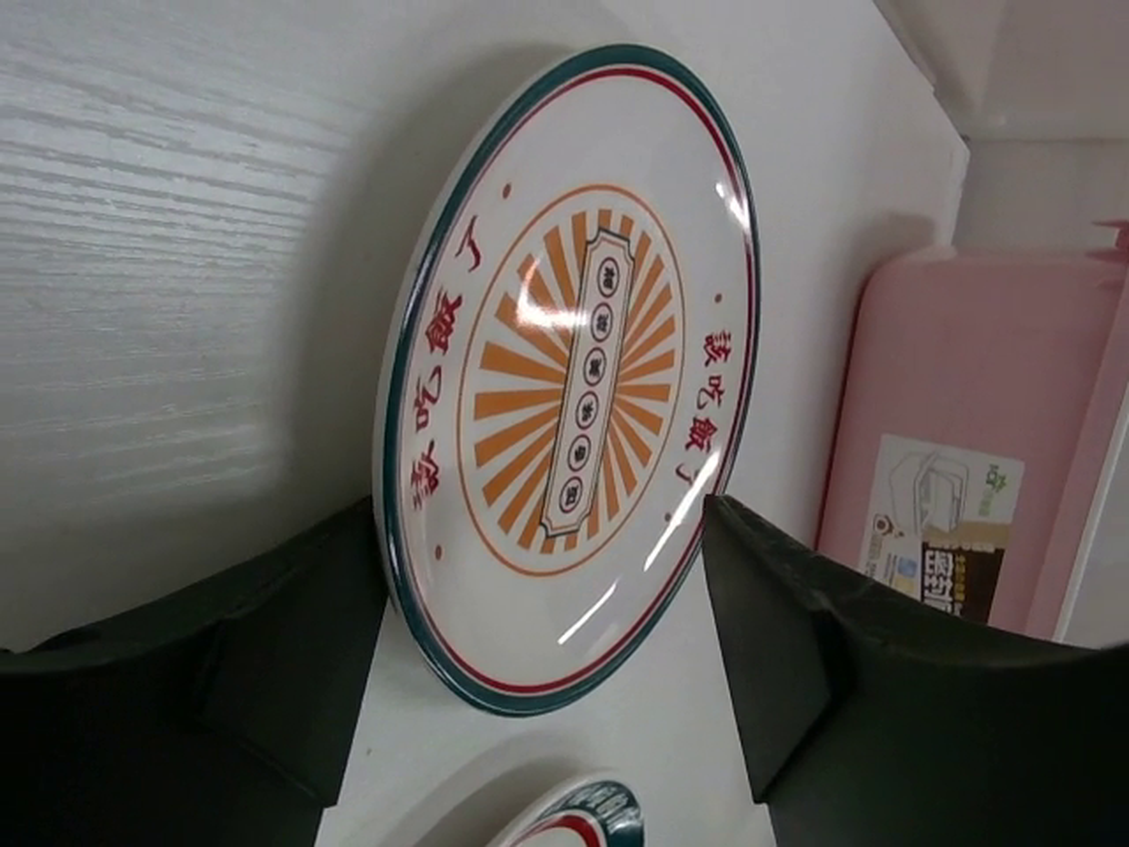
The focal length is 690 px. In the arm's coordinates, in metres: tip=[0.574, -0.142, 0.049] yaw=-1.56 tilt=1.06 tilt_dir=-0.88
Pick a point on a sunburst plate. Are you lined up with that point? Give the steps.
Sunburst plate: pixel (565, 380)
Where the gripper would land if lowered straight down: (461, 484)
Gap right in the picture ≈ 0.040 m
Gap up in the picture ≈ 0.018 m
Picture right, in the arm's axes = (cos(yaw), sin(yaw)) = (cos(-1.56), sin(-1.56)) = (0.011, -1.000)
Picture up, in the arm's axes = (-sin(yaw), cos(yaw)) = (1.000, 0.011)
Move = gap right · picture right + gap up · picture up = 0.040 · (0.011, -1.000) + 0.018 · (1.000, 0.011) = (0.018, -0.040) m
Goal = tip + move = (0.574, -0.142) + (0.018, -0.040) = (0.592, -0.182) m
Distance to move = √(0.018² + (-0.040)²) = 0.044 m
Lined up (within 0.02 m)? 0.044 ≥ 0.02, so no
